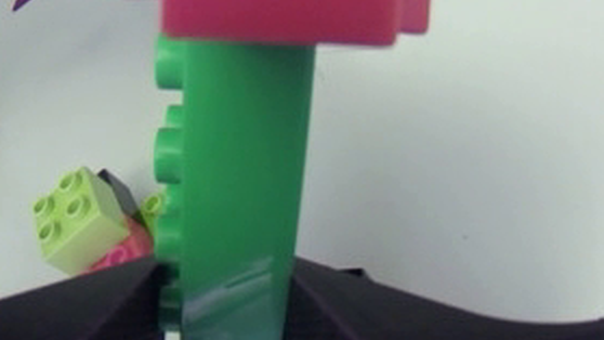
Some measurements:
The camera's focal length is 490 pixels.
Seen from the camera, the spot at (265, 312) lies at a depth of 97 mm.
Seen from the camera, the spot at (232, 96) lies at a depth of 80 mm.
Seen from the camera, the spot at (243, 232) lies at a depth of 89 mm.
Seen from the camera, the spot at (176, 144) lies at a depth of 88 mm.
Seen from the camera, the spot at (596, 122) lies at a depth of 169 mm.
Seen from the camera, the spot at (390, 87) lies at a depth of 221 mm.
